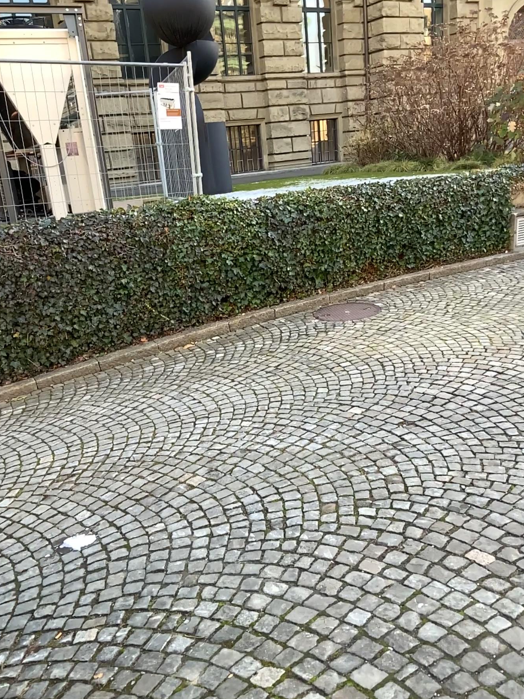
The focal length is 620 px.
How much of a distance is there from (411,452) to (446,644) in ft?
5.30

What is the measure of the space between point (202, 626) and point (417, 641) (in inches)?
31.7

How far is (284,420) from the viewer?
4455mm

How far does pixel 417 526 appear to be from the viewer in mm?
2907

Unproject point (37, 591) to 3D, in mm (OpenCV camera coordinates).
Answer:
(-1030, 1111, 2882)

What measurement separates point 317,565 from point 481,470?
1.19 metres

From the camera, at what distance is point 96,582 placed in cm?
286

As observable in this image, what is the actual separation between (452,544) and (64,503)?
2247mm

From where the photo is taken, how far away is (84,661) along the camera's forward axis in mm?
2339

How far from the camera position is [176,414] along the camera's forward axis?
4871 millimetres

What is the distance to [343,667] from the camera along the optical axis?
2.10 m

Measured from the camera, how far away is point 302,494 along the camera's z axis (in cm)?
339

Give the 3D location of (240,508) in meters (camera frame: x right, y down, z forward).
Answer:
(-0.11, 0.85, 3.34)

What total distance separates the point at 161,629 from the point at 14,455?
2.56m

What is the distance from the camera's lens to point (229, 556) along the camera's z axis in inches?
114

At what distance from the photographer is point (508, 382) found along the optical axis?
456 centimetres

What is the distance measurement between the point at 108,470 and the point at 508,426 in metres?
2.57

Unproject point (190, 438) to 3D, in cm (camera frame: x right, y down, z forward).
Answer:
(-50, 63, 440)
